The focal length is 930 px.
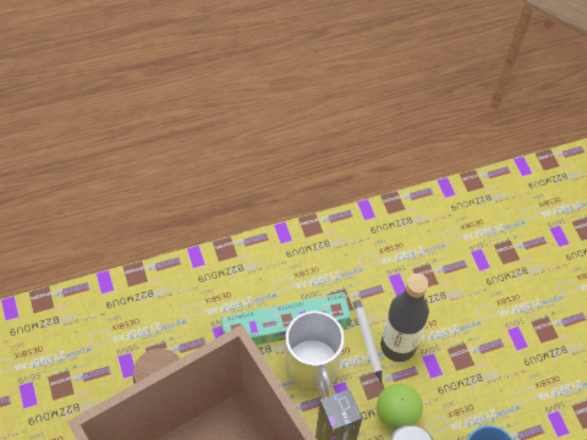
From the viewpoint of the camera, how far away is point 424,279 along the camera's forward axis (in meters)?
1.315

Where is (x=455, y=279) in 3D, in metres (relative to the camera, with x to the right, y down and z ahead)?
(0.276, 0.101, 1.574)

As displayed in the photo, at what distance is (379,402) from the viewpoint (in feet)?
4.632

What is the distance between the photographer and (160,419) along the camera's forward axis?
1.367 metres

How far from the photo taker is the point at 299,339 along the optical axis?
1.488 meters

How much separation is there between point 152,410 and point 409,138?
154.8 cm

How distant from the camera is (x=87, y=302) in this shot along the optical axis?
1541 mm

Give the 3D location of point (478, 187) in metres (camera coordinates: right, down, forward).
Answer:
(0.335, -0.059, 1.667)

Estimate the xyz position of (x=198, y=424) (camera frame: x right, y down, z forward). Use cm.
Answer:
(-14.5, 31.5, 143.8)

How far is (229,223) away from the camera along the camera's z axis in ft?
8.297

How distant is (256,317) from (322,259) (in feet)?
0.555

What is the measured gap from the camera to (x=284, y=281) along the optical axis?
1566 millimetres

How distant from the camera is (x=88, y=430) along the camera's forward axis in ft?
4.090

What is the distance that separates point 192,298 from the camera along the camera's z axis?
1.547 metres
